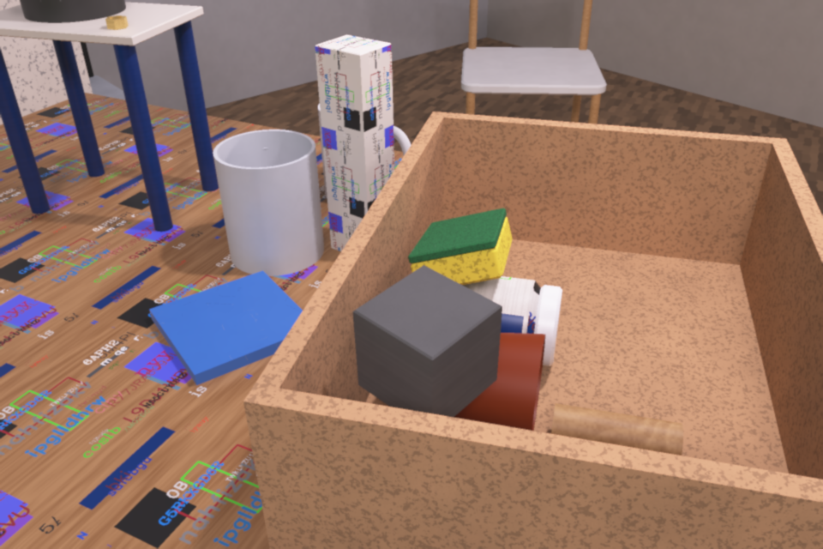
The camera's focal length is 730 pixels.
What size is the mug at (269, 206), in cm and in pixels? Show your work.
Physical span ≈ 13.6 cm
Edges: (262, 131), (276, 275)
Span in pixels = sqrt((276 - 262)^2 + (275 - 131)^2) = 145 px
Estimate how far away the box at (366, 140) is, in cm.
63.6
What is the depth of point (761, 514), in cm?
30.0
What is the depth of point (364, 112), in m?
0.599
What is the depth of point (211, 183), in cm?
80.3
